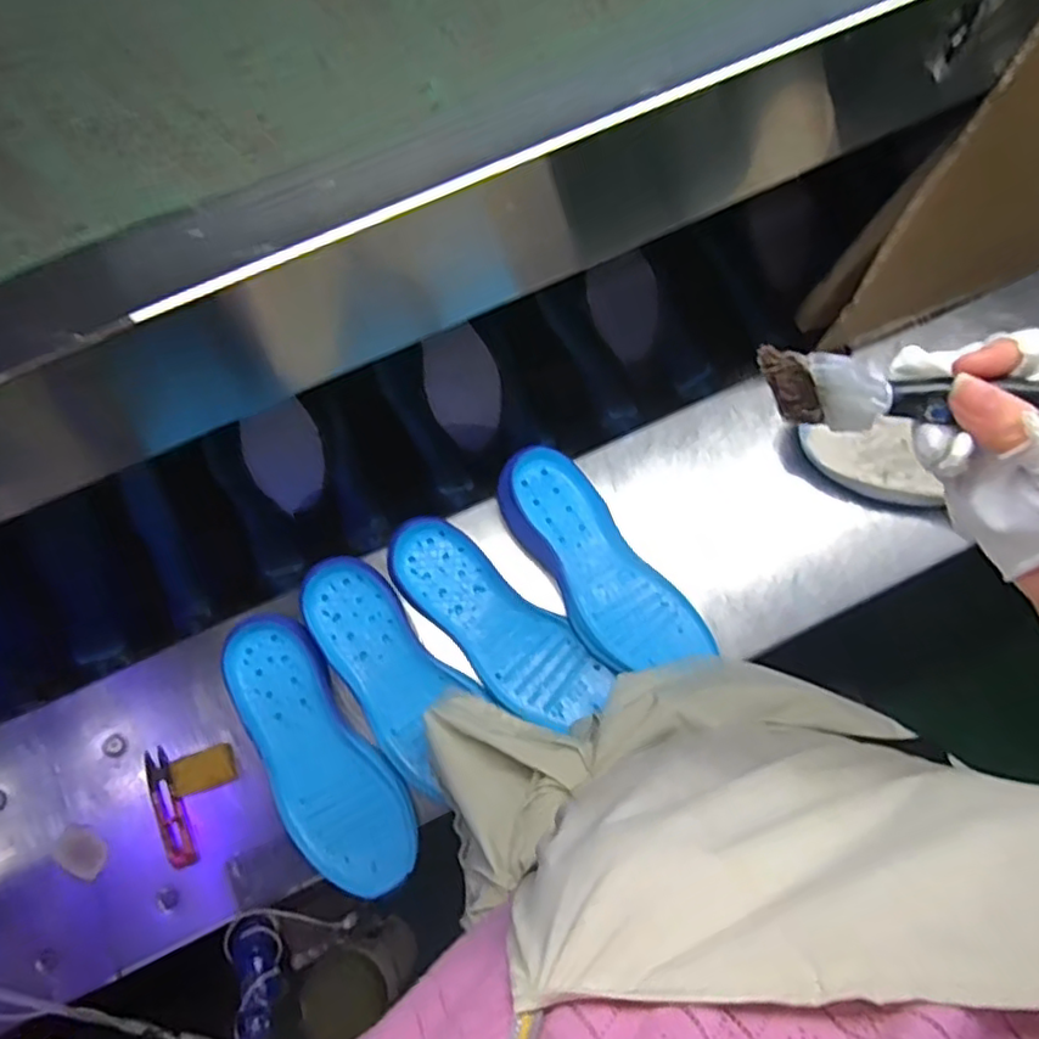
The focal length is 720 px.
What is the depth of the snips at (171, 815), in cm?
61.8
